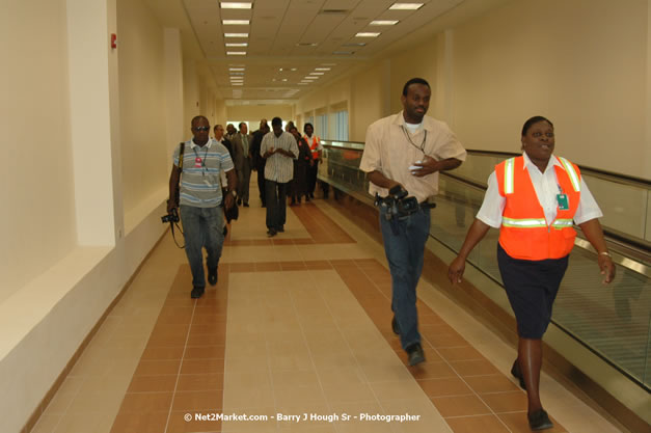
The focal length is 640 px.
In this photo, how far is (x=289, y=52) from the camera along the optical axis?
1822cm

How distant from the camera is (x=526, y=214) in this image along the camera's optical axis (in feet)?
10.8

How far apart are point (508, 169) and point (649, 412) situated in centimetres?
140

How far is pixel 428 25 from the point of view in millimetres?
14344

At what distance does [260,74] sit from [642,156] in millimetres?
17956

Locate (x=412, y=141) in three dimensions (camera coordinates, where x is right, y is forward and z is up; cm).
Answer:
(59, 434, 51)

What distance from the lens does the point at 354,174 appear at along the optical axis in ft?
41.1

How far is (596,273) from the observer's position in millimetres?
3936

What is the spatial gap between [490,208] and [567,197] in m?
0.39

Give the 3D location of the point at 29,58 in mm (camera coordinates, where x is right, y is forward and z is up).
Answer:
(-2054, 4422, 1095)

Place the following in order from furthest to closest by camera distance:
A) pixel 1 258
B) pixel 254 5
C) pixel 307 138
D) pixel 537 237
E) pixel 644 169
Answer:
pixel 307 138 → pixel 254 5 → pixel 644 169 → pixel 1 258 → pixel 537 237

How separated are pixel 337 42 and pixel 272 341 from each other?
12821 mm

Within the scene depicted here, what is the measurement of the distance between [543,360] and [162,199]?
289 inches

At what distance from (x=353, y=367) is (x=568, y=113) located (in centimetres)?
756

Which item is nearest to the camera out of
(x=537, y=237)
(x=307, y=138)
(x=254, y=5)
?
(x=537, y=237)

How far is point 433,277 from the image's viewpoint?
6797 millimetres

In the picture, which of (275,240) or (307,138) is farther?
(307,138)

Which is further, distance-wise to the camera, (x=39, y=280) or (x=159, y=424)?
(x=39, y=280)

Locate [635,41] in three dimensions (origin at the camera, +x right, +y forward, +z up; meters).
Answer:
(4.19, 8.61, 2.37)

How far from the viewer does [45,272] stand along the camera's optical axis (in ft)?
15.3

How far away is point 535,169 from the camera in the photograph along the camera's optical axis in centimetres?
338

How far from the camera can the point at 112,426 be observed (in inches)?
134

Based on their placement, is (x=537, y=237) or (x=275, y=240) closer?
(x=537, y=237)
